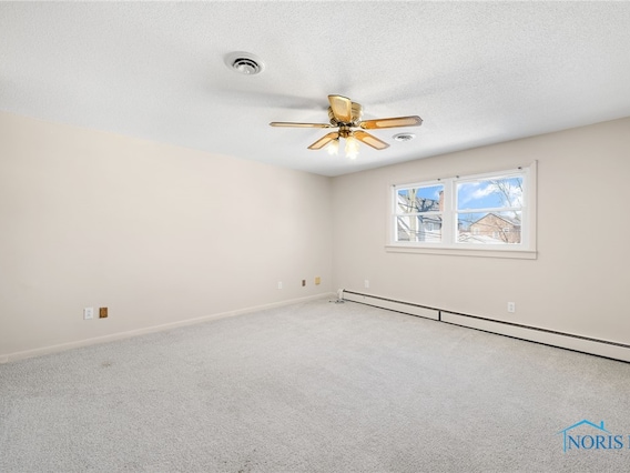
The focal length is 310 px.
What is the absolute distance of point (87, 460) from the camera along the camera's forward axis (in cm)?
167

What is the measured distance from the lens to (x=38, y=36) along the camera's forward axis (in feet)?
5.89

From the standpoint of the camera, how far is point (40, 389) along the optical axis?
95.3 inches

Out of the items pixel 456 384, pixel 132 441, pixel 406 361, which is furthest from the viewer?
pixel 406 361

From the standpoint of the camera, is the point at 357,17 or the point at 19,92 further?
the point at 19,92

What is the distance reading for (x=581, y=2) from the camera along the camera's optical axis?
4.71 feet

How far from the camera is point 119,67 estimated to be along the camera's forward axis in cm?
211

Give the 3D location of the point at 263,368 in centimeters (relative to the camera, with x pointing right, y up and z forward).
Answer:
(-45, -117, 276)

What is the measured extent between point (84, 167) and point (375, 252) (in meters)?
3.95

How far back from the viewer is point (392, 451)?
5.53 feet

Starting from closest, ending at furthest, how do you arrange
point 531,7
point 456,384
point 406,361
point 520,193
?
point 531,7 < point 456,384 < point 406,361 < point 520,193

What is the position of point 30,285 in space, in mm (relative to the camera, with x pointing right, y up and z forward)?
(-2709, -471, 3060)

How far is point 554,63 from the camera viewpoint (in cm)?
194

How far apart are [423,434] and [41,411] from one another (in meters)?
2.48

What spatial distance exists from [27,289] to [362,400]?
325 cm

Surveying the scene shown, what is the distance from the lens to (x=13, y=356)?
296 centimetres

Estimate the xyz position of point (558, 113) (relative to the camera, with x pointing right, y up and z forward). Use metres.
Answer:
(2.23, 1.12, 2.74)

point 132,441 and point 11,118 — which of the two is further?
point 11,118

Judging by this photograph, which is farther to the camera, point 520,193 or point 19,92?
point 520,193

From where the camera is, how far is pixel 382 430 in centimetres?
187

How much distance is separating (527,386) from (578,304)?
139cm

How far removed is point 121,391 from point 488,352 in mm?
3267

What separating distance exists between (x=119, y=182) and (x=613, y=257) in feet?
17.0
